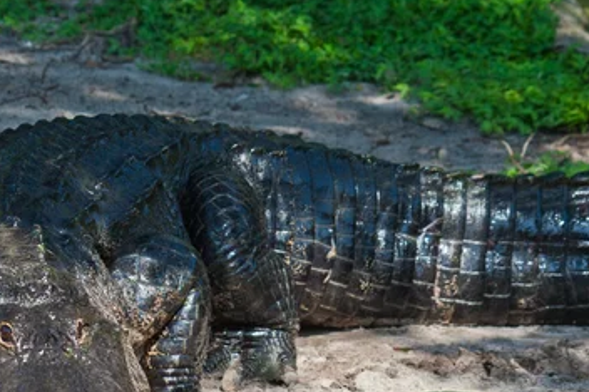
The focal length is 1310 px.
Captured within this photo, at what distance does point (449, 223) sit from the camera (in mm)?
6030

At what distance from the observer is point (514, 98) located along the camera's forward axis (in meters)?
8.25

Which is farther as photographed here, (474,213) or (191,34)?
(191,34)

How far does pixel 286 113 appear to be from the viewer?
8219 mm

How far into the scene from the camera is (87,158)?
5.48 metres

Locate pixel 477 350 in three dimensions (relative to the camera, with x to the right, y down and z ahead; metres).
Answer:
(0.79, 0.66, 5.62)

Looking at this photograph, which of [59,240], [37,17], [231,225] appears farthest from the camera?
[37,17]

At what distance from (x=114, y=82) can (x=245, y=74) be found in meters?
0.90

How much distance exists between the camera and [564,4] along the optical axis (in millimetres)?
10426

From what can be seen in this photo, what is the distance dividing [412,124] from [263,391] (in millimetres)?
3208

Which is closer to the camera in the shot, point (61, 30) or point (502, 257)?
point (502, 257)

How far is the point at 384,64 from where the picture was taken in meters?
8.79

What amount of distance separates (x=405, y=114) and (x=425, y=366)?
3079 mm

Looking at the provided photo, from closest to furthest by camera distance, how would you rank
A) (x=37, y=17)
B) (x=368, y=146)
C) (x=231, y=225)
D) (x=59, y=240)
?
(x=59, y=240)
(x=231, y=225)
(x=368, y=146)
(x=37, y=17)

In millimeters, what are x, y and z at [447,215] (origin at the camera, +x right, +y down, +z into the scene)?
(703, 89, 6038)

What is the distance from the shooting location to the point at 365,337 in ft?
19.5

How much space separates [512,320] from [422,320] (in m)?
0.41

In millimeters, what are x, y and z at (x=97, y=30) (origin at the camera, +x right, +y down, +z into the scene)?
(-1378, -1155, 9145)

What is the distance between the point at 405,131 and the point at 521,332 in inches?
95.2

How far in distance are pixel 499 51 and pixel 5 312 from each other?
18.2 ft

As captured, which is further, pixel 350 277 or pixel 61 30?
pixel 61 30

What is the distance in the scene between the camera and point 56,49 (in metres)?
8.87

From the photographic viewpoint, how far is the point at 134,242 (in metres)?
5.24
